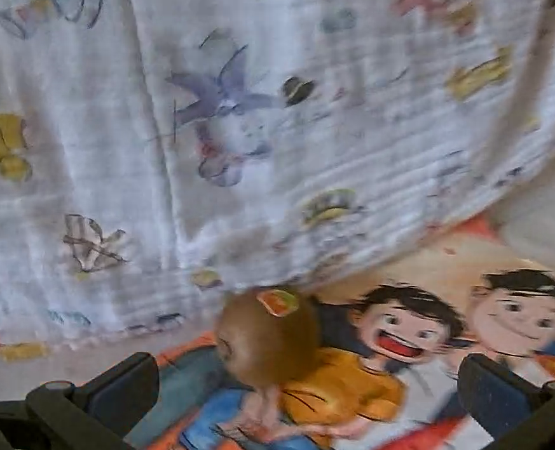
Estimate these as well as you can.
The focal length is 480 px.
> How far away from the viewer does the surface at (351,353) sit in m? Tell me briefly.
About 0.291 m.
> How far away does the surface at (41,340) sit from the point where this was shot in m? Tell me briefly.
Maybe 0.226 m.
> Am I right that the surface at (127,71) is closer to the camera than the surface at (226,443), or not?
yes
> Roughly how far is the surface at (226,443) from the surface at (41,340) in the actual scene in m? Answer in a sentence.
I get 0.113 m.
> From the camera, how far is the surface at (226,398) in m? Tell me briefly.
0.254 m.
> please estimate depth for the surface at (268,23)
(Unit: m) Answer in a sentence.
The surface at (268,23) sits about 0.205 m away.
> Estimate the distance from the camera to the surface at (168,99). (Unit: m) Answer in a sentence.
The surface at (168,99) sits about 0.200 m away.
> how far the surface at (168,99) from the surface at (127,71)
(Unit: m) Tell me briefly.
About 0.023 m.
